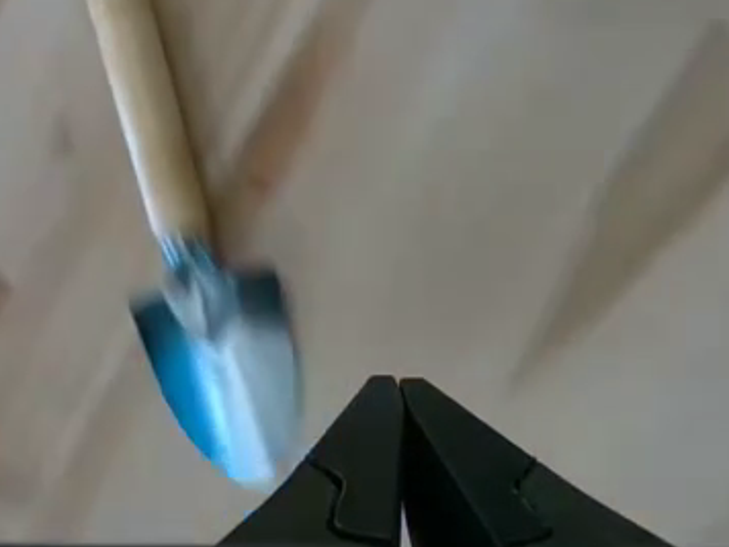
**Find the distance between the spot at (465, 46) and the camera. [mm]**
187 mm

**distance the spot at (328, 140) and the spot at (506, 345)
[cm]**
7.9 cm

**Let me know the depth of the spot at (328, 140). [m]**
0.193 m

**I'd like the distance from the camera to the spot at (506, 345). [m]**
0.195 m

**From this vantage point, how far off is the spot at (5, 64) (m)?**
0.200 m

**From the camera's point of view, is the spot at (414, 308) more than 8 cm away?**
Yes

